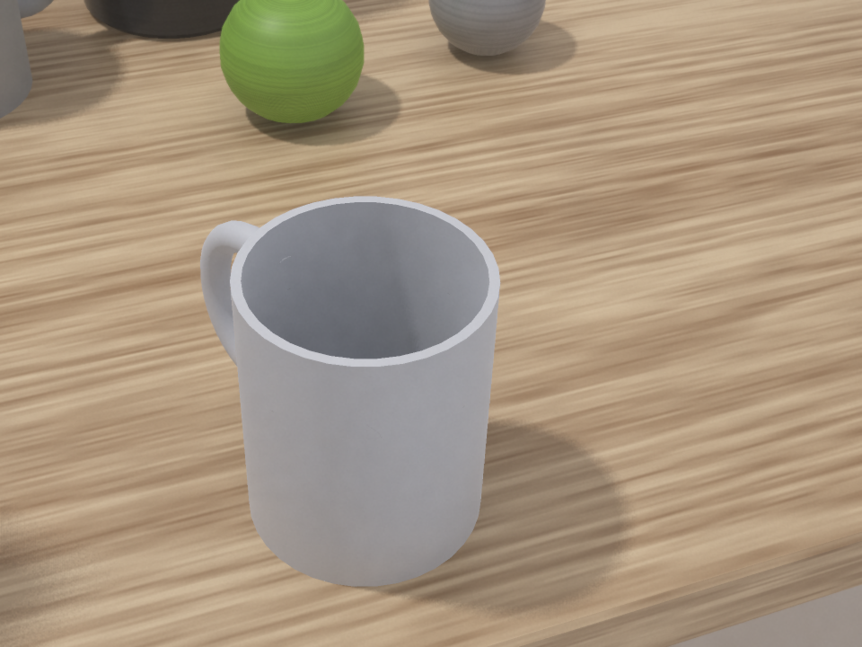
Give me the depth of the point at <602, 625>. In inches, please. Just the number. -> 15.4
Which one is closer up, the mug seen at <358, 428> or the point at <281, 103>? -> mug seen at <358, 428>
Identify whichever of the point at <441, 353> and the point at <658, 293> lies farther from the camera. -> point at <658, 293>
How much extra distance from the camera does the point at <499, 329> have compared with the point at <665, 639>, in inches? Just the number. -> 2.9
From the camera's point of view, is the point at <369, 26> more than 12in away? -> yes
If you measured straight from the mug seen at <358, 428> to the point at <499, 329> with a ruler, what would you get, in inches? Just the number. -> 5.8
